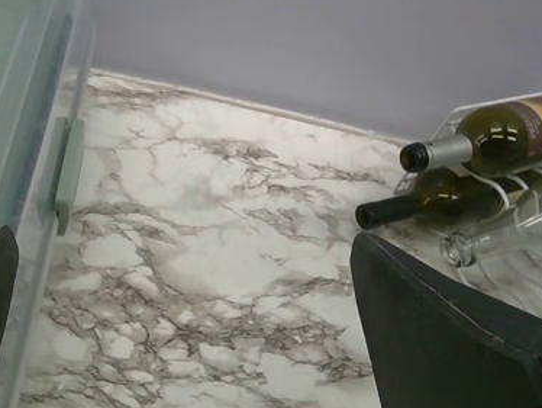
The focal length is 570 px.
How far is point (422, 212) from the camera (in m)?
0.632
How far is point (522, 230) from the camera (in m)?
0.518
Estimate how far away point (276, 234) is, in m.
0.626
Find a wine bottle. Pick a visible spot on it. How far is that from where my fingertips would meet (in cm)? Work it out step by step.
Where the fingertips would meet: at (183, 246), depth ≈ 14.9 cm
Wine bottle: at (502, 138), depth ≈ 55.5 cm
Ahead = object depth - fingertip depth = 55.5 - 14.9 = 40.6 cm
Right of the fingertips ≈ 29.5 cm
Down from the fingertips ≈ -5.4 cm
Total distance = √(ahead² + right² + down²) = √(40.6² + 29.5² + (-5.4)²) = 50.5 cm
